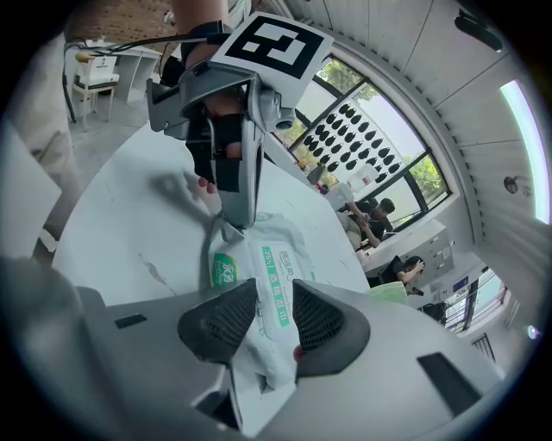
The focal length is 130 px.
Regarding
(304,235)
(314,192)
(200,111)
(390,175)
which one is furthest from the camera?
(390,175)

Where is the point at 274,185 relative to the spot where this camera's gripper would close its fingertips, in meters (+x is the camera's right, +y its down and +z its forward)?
(0.003, -0.131, 0.208)

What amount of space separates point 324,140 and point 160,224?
273.5cm

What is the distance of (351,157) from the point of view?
6.751 ft

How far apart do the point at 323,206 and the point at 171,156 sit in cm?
51.3

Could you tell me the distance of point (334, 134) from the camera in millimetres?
2058

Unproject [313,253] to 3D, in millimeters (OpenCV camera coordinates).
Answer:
(80, 80, 269)

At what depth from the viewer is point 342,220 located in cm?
154.2

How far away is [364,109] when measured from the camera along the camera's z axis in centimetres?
165.2

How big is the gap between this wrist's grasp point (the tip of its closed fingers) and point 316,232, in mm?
257

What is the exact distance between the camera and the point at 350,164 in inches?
82.96

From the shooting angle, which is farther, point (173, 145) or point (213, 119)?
point (173, 145)

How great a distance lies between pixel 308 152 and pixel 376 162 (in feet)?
4.262

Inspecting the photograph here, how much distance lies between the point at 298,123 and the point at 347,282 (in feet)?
9.410

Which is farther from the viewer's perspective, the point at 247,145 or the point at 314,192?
the point at 314,192

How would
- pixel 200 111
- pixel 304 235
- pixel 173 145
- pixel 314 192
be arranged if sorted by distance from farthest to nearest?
pixel 314 192, pixel 304 235, pixel 173 145, pixel 200 111

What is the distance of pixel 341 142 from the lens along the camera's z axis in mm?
2051

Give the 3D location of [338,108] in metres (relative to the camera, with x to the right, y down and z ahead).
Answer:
(1.147, -2.013, 1.837)

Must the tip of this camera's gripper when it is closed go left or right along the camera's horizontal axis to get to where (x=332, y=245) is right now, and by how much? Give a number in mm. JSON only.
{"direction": "right", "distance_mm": 176}

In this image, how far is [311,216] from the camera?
0.372 m

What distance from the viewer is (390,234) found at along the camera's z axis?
2030 millimetres

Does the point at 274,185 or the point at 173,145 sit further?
the point at 274,185

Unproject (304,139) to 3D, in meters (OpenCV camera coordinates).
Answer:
(0.569, -1.539, 2.336)

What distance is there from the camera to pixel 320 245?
314mm

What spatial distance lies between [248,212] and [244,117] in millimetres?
82

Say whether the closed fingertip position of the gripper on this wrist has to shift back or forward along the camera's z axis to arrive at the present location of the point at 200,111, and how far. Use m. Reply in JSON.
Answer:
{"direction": "back", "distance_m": 0.022}
